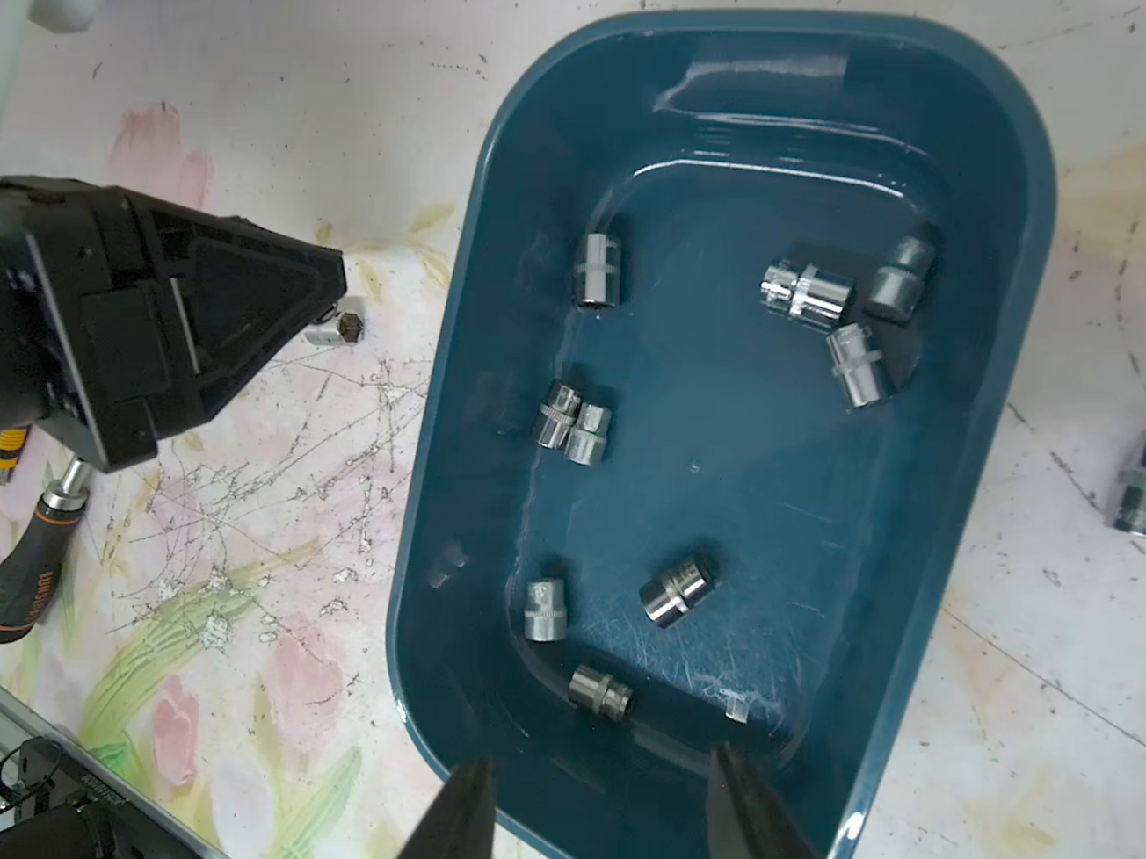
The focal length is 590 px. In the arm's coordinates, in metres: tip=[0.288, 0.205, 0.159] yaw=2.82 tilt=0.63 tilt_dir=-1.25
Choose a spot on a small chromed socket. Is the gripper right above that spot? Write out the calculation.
Small chromed socket: pixel (599, 692)
Going straight down, the gripper lands at: (748, 608)
Error right in the picture ≈ -0.057 m
Error up in the picture ≈ -0.035 m
Picture right, in the arm's axes = (cos(yaw), sin(yaw)) = (cos(2.82), sin(2.82)) = (-0.949, 0.316)
Picture up, in the arm's axes = (-sin(yaw), cos(yaw)) = (-0.316, -0.949)
Move = error right * picture right + error up * picture up = -0.057 * (-0.949, 0.316) + (-0.035) * (-0.316, -0.949) = (0.065, 0.015) m
Target = tip + move = (0.288, 0.205) + (0.065, 0.015) = (0.353, 0.220) m
Distance to move = sqrt(0.065^2 + 0.015^2) = 0.067 m
Lined up (within 0.02 m)? 0.067 >= 0.02, so no
